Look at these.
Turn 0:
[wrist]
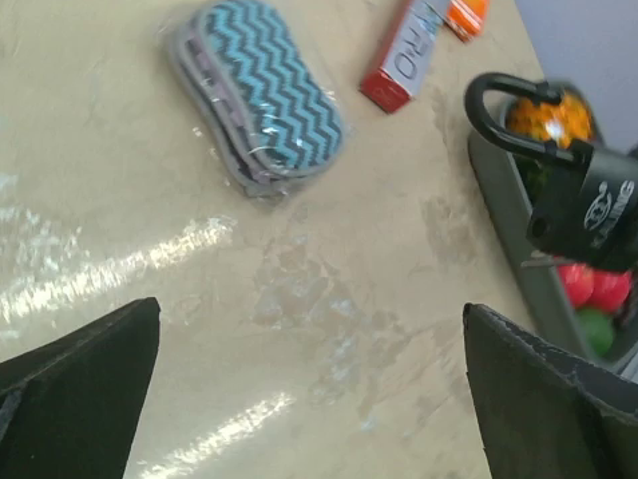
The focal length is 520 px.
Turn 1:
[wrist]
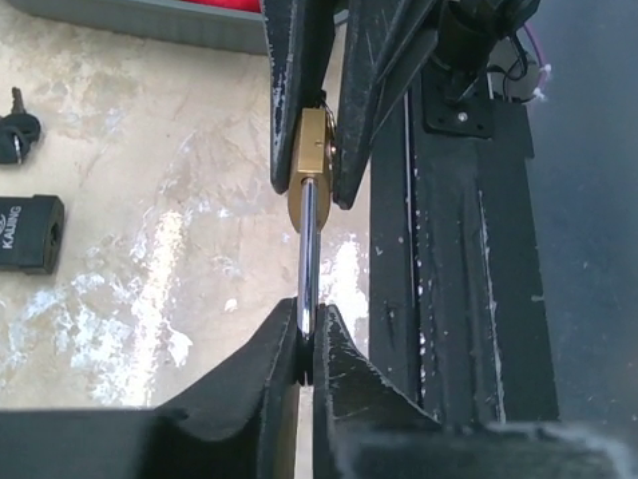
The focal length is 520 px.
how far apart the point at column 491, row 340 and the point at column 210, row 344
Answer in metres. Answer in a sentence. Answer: Between the point at column 491, row 340 and the point at column 210, row 344, the distance is 0.220 m.
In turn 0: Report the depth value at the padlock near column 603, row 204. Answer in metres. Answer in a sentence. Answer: The camera is separated from the padlock near column 603, row 204 by 0.224 m.
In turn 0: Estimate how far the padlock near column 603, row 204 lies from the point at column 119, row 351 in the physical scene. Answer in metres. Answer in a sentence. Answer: Measured in 3D, the distance from the point at column 119, row 351 to the padlock near column 603, row 204 is 0.203 m.
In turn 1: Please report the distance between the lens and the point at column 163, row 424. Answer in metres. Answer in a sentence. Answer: Seen from the camera, the point at column 163, row 424 lies at a depth of 0.036 m.
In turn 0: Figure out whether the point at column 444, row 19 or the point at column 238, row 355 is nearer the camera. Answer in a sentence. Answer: Between the point at column 238, row 355 and the point at column 444, row 19, the one more in the foreground is the point at column 238, row 355.
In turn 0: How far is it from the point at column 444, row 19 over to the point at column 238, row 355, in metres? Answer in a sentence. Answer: Taking depth into account, the point at column 444, row 19 and the point at column 238, row 355 are 0.490 m apart.
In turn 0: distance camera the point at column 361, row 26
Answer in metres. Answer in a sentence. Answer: The camera sees the point at column 361, row 26 at a depth of 0.561 m.
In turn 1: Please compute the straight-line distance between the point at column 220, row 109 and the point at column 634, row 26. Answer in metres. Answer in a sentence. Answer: A string stretched from the point at column 220, row 109 to the point at column 634, row 26 would measure 0.519 m.
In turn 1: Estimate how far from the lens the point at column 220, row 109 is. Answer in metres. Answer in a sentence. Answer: The depth of the point at column 220, row 109 is 0.467 m.
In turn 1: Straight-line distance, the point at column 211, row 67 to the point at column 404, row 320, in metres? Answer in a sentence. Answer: From the point at column 211, row 67 to the point at column 404, row 320 it is 0.288 m.
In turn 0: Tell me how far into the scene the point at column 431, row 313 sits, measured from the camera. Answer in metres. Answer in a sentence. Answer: Looking through the camera, the point at column 431, row 313 is about 0.525 m away.
